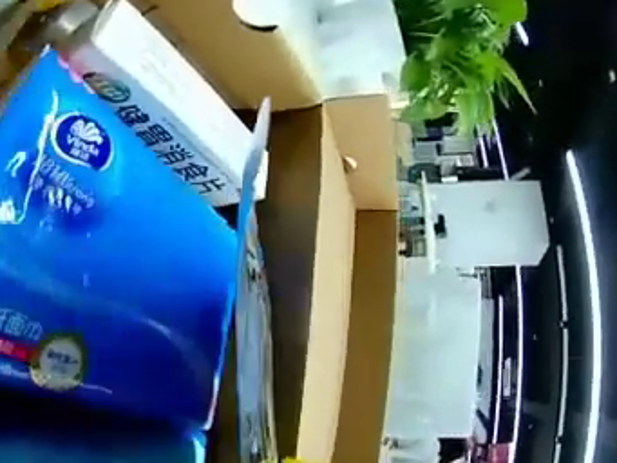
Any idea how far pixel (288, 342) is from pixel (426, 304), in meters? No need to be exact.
about 0.92 m
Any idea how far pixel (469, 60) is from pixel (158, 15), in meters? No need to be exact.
about 0.51 m
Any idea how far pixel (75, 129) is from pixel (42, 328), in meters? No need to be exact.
about 0.06 m
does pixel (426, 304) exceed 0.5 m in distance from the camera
yes
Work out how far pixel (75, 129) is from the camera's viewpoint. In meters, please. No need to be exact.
about 0.10 m
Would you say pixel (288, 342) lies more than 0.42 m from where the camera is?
no
